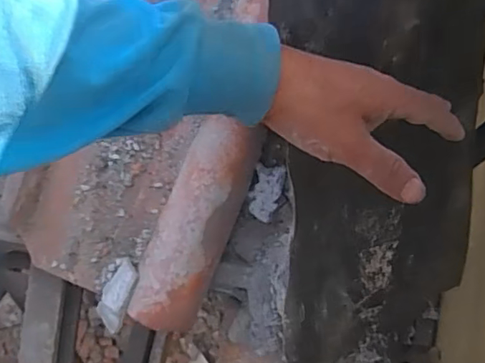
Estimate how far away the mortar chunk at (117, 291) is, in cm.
54.0
